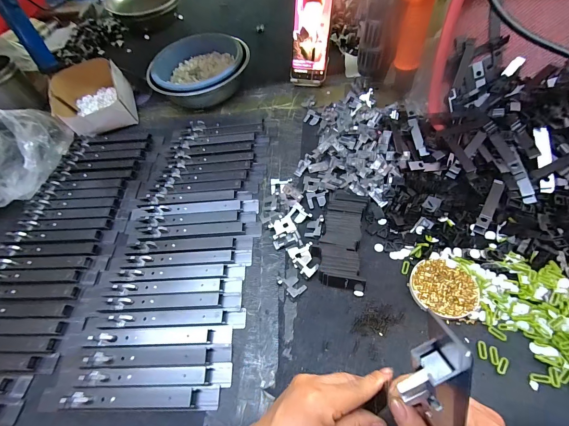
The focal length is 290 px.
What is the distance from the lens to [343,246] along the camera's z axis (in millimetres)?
397

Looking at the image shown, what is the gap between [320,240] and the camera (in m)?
0.41

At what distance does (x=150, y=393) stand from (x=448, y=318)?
355 millimetres

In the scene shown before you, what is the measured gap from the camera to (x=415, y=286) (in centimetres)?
36.0

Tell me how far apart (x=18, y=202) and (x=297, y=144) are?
50.6cm

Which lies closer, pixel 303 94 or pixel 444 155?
pixel 444 155

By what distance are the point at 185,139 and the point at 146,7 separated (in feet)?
1.93

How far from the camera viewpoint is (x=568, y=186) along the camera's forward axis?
39.2 centimetres

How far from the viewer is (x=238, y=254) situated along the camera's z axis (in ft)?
1.38

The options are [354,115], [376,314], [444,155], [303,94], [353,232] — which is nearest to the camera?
[376,314]

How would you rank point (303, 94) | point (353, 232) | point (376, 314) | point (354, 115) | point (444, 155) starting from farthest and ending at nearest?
1. point (303, 94)
2. point (354, 115)
3. point (444, 155)
4. point (353, 232)
5. point (376, 314)

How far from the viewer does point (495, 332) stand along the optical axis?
1.074 ft

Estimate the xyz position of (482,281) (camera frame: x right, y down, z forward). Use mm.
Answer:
(244, 84, 352)

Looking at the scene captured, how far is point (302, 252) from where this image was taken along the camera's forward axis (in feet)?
1.32

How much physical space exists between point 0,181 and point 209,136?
0.38m

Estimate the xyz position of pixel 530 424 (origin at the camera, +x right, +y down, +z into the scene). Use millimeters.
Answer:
(245, 211, 283)

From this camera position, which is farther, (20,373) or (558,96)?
(558,96)

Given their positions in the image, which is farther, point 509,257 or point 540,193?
point 540,193

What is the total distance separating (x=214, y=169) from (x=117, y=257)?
21.2cm

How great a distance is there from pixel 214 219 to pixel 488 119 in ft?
1.54

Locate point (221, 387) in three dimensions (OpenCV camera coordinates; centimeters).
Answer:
(-7.3, 20.1, 33.0)

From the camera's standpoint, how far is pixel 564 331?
1.015 ft

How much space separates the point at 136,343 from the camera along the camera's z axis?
357 millimetres
